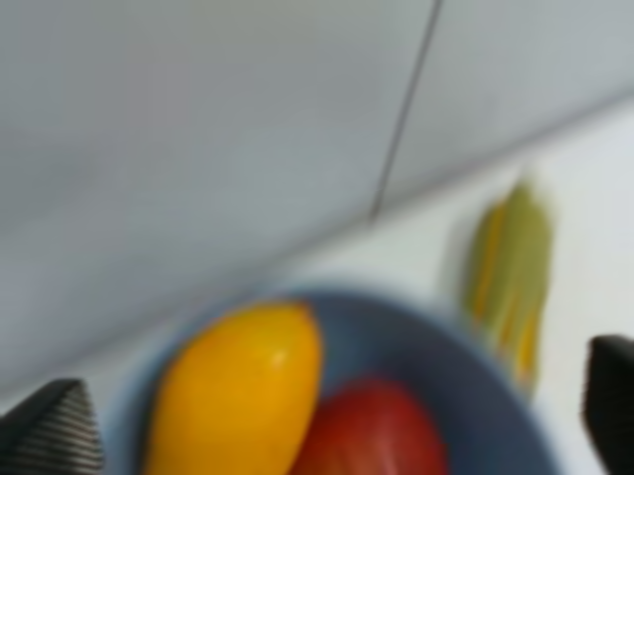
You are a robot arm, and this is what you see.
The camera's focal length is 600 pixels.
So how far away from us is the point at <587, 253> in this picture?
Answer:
About 46.0 centimetres.
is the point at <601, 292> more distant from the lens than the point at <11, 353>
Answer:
Yes.
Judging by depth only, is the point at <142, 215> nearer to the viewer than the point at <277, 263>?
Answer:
Yes.
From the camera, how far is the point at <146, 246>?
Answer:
About 31.9 centimetres.
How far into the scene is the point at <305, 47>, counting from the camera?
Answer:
About 28.0 centimetres.
